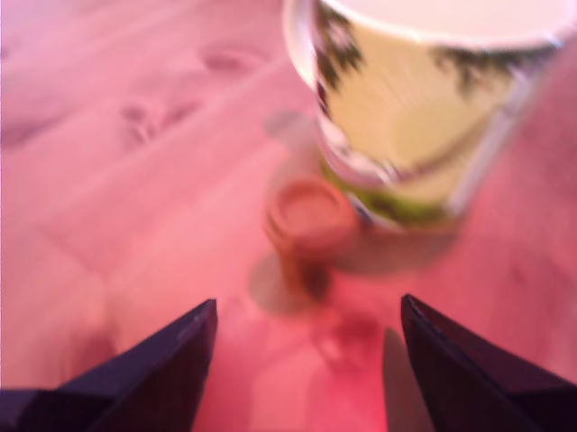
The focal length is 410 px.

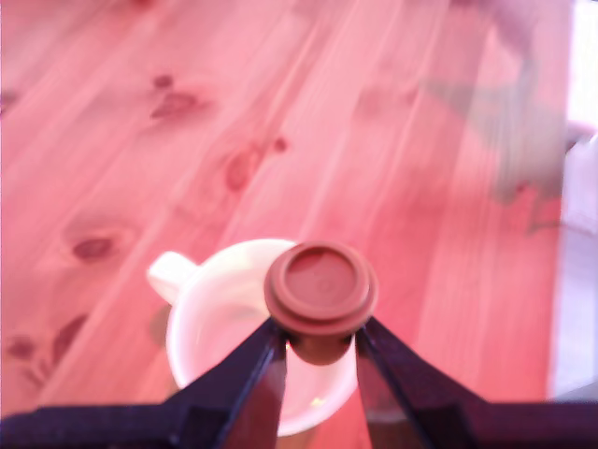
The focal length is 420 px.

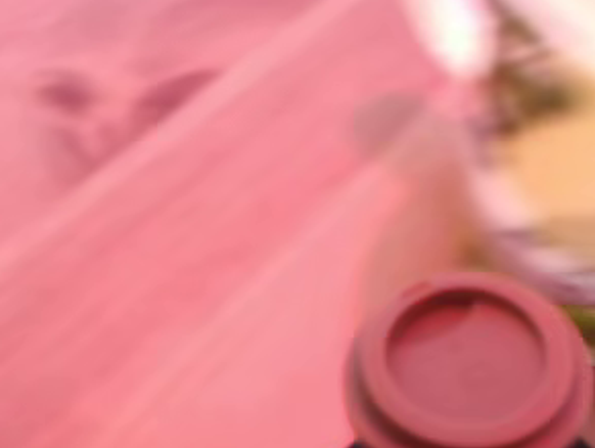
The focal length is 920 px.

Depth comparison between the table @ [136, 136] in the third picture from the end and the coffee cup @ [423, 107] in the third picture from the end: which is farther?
table
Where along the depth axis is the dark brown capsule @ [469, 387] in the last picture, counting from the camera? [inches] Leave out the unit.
3.9
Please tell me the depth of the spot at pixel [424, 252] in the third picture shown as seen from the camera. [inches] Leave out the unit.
8.2
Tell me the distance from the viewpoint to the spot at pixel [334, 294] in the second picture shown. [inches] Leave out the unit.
4.0
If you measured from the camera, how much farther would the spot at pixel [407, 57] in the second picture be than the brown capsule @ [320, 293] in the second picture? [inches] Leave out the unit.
11.3
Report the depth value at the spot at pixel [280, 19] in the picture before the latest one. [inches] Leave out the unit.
15.5
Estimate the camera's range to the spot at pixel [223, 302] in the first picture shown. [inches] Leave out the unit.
5.7
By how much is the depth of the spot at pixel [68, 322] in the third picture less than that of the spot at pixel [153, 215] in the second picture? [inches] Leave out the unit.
3.4
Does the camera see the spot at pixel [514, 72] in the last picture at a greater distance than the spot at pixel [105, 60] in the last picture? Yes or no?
no
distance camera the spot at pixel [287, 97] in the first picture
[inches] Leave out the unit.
9.0
